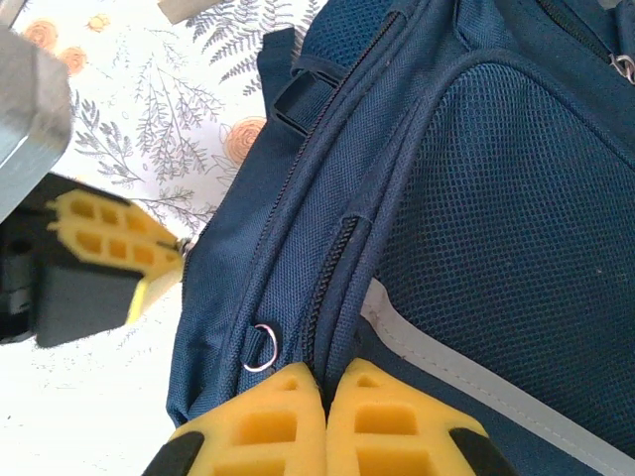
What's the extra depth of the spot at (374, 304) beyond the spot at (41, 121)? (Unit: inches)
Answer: 1 inch
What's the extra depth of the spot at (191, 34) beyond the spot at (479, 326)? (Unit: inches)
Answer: 7 inches
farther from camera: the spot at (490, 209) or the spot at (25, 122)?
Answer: the spot at (490, 209)
